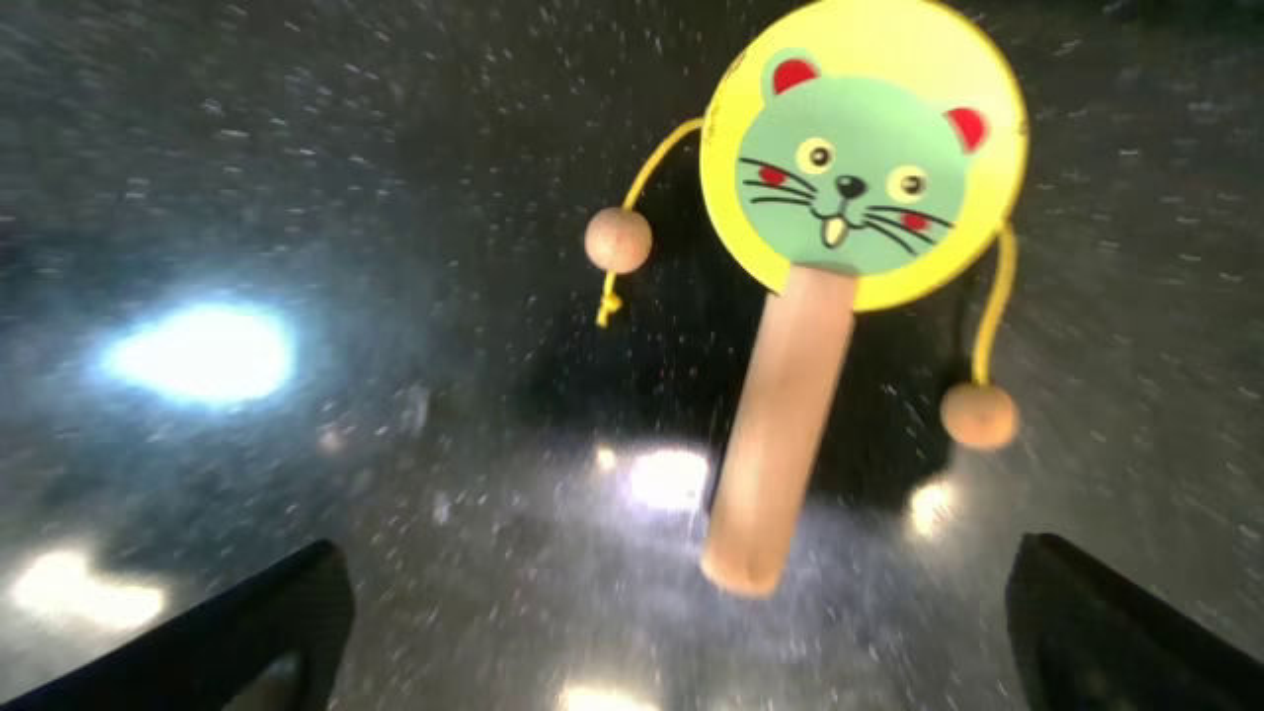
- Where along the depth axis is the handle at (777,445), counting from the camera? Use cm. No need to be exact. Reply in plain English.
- The handle at (777,445) is at a depth of 11 cm.
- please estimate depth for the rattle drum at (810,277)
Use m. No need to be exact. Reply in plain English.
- In this image, the depth of the rattle drum at (810,277) is roughly 0.10 m.
